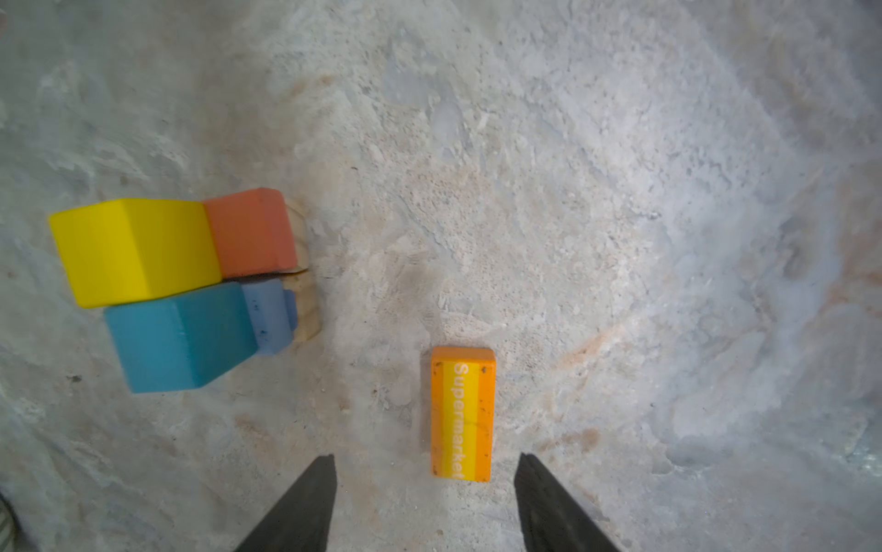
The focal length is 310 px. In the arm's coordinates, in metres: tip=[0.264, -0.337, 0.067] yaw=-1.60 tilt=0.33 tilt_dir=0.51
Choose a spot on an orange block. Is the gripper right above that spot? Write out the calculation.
Orange block: pixel (249, 221)
Where the gripper would land: (441, 396)
Error right in the picture ≈ -0.073 m
Error up in the picture ≈ 0.071 m
Picture right, in the arm's axes = (cos(yaw), sin(yaw)) = (cos(-1.60), sin(-1.60)) = (-0.029, -1.000)
Picture up, in the arm's axes = (-sin(yaw), cos(yaw)) = (1.000, -0.029)
Move = error right × picture right + error up × picture up = -0.073 × (-0.029, -1.000) + 0.071 × (1.000, -0.029) = (0.073, 0.071) m
Goal = tip + move = (0.264, -0.337) + (0.073, 0.071) = (0.337, -0.266) m
Length of the move = √(0.073² + 0.071²) = 0.102 m
Lined up (within 0.02 m)? 0.102 ≥ 0.02, so no
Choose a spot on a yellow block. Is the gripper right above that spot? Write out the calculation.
Yellow block: pixel (136, 248)
Where the gripper would land: (441, 396)
Error right in the picture ≈ -0.092 m
Error up in the picture ≈ 0.063 m
Picture right, in the arm's axes = (cos(yaw), sin(yaw)) = (cos(-1.60), sin(-1.60)) = (-0.029, -1.000)
Picture up, in the arm's axes = (-sin(yaw), cos(yaw)) = (1.000, -0.029)
Move = error right × picture right + error up × picture up = -0.092 × (-0.029, -1.000) + 0.063 × (1.000, -0.029) = (0.066, 0.090) m
Goal = tip + move = (0.264, -0.337) + (0.066, 0.090) = (0.330, -0.247) m
Length of the move = √(0.066² + 0.090²) = 0.112 m
Lined up (within 0.02 m)? 0.112 ≥ 0.02, so no
